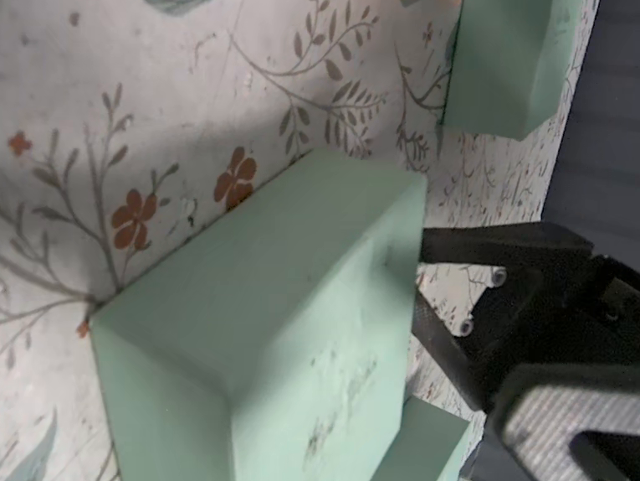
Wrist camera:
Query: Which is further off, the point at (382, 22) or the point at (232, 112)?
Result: The point at (382, 22) sits farther back.
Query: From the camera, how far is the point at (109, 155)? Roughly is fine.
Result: That's 10 centimeters.
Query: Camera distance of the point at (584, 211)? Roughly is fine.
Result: About 75 centimeters.
